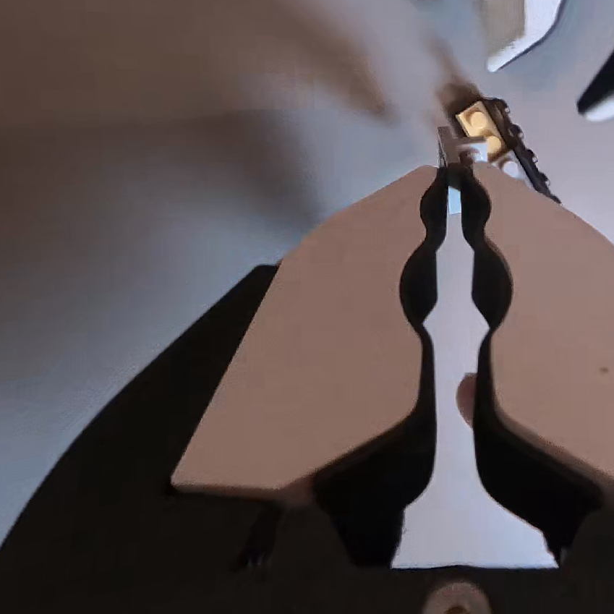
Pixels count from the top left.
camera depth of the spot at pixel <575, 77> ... 15.3 cm.
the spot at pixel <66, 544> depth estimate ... 7.1 cm.
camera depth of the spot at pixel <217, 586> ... 6.0 cm.
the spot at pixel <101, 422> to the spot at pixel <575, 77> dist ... 14.9 cm.
